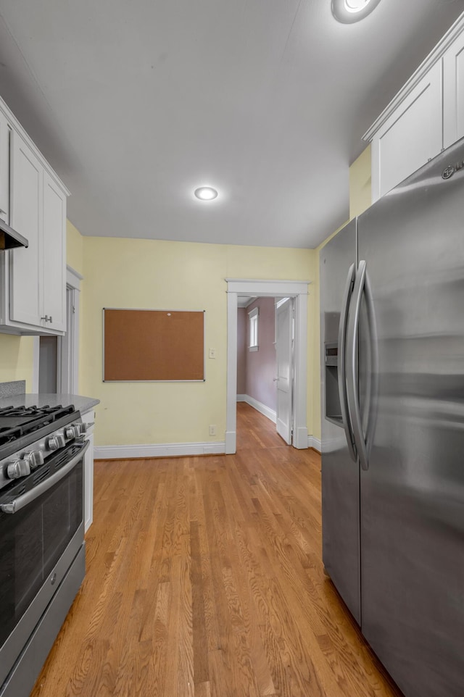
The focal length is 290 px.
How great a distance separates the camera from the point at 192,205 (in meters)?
2.72

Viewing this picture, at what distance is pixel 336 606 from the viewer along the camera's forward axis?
1439mm

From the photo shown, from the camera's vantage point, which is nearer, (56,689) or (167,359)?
(56,689)

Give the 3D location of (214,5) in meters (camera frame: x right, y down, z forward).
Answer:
(-0.07, -1.34, 1.15)

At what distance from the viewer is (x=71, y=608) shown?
1421 millimetres

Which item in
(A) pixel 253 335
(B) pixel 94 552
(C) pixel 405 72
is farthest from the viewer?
(A) pixel 253 335

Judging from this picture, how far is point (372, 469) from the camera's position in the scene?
1.13 metres

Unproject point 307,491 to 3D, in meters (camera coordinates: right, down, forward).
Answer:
(0.68, 1.30, 2.67)

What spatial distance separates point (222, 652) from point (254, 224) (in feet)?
10.5

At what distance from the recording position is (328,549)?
154 centimetres

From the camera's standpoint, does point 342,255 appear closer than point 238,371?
Yes

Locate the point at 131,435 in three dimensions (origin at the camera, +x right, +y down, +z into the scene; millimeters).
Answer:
(-1190, 1027, 3494)

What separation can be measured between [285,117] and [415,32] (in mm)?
663

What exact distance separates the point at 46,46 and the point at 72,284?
2168 mm

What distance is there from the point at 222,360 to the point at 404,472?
2819 mm

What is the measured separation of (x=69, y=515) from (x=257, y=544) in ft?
3.87

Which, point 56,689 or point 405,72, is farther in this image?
point 405,72

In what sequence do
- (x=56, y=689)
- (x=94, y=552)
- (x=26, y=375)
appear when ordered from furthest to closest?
(x=26, y=375)
(x=94, y=552)
(x=56, y=689)

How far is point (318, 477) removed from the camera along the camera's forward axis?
117 inches

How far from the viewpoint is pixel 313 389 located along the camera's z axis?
3861mm

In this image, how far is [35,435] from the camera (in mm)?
1089

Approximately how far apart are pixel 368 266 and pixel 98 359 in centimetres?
317

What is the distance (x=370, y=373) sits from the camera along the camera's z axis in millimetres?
1117
